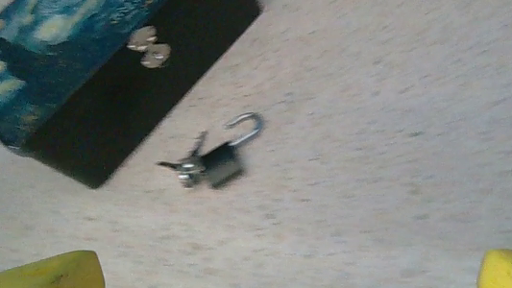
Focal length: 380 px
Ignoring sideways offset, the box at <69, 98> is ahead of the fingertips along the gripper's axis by 183 mm.
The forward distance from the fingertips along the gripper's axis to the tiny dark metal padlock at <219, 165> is 180 mm.
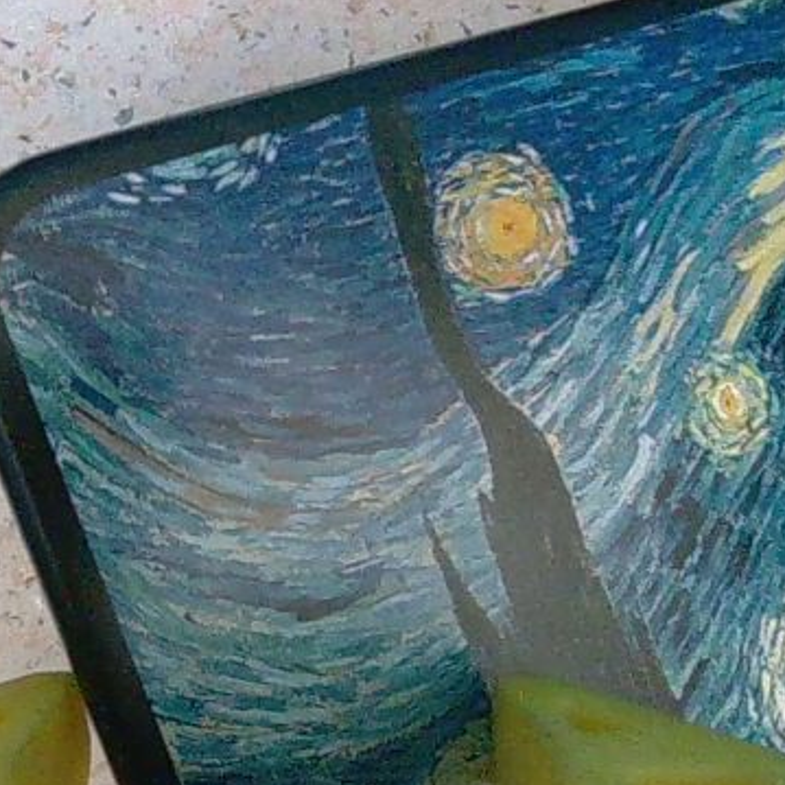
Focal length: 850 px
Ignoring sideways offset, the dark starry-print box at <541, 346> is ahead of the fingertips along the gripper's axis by 22 mm.
